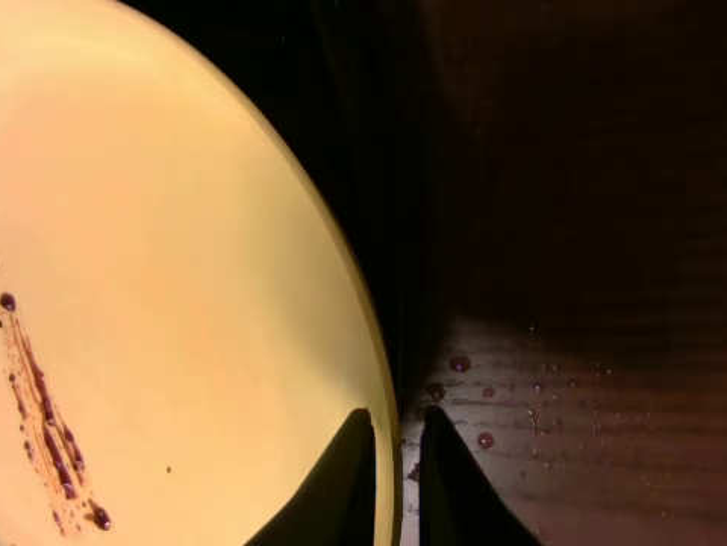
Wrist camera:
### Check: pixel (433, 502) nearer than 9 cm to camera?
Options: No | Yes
Yes

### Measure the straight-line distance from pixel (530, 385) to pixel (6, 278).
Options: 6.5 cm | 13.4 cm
13.4 cm

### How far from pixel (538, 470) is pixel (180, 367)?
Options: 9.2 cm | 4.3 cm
9.2 cm

